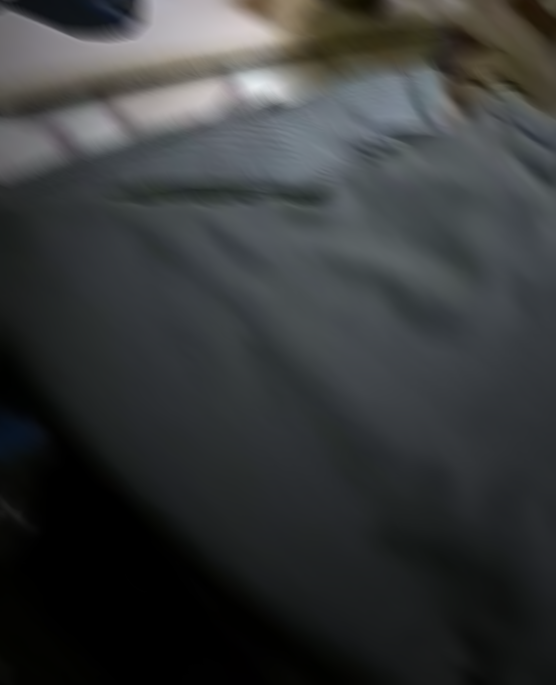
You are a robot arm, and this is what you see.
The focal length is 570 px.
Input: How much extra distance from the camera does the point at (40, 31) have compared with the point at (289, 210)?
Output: around 0.114 m
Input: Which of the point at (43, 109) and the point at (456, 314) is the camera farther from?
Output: the point at (43, 109)
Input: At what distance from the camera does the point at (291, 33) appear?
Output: around 0.374 m
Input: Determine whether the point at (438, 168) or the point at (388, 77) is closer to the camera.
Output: the point at (438, 168)
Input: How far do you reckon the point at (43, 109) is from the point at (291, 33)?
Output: around 0.202 m
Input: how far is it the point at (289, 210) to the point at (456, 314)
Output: around 0.054 m
